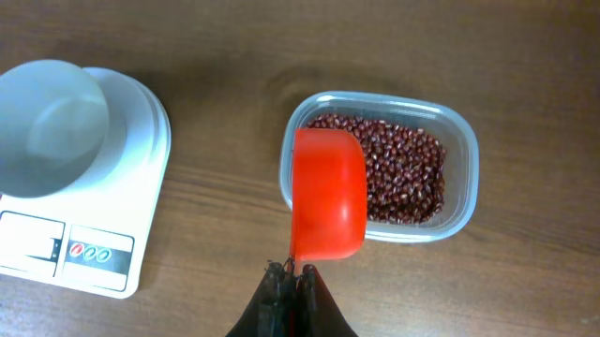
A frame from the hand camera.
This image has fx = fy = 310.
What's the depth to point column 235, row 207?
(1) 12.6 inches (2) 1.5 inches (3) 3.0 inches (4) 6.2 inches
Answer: 1
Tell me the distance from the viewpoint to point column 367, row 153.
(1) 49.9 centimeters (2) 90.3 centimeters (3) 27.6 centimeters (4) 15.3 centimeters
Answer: 3
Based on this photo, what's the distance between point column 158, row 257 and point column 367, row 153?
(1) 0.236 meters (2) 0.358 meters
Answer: 1
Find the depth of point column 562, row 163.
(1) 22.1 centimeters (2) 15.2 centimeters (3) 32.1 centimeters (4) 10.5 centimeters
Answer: 3
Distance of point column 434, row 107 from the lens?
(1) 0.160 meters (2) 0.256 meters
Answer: 2
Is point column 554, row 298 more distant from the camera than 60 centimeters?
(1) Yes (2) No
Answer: 2
